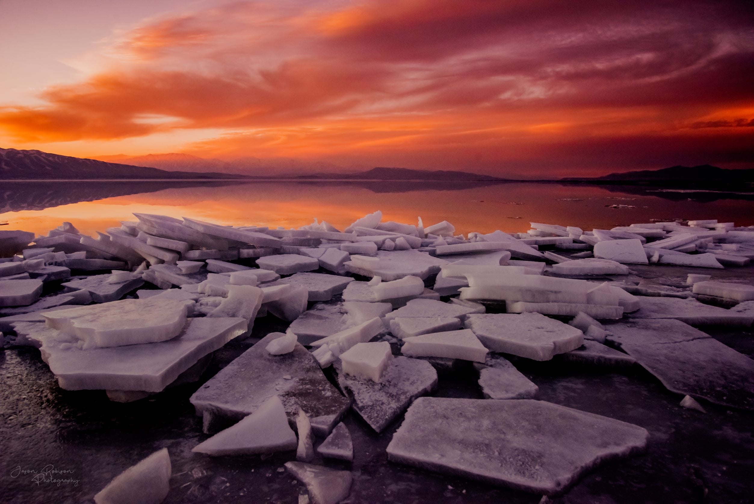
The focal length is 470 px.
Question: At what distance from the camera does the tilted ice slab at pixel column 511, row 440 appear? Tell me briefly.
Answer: 1.92 meters.

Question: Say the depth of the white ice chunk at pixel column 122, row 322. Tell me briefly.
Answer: Looks like 2.52 meters.

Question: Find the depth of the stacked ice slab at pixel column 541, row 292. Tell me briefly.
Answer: Depth: 3.23 meters.

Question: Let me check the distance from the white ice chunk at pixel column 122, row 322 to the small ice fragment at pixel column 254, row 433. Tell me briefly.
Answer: About 1.11 meters.

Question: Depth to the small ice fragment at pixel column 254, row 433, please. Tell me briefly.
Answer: 1.94 meters.

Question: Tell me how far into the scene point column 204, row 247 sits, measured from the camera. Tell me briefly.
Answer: Close to 4.58 meters.

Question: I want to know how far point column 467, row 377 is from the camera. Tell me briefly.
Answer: Looks like 2.55 meters.

